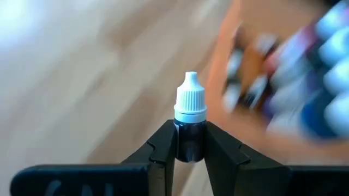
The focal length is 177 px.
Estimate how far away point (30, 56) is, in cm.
16.9
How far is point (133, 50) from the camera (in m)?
0.201
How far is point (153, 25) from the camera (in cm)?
22.4
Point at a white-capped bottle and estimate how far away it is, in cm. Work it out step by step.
Position in the image: (190, 117)
Opposite edges: (190, 72), (190, 162)
Size in pixels = 162 - 72 = 90 px
Physical size ≈ 4.7 cm
Depth = focal length × physical size / size in pixels = 177 × 4.7 / 90 = 9.2 cm
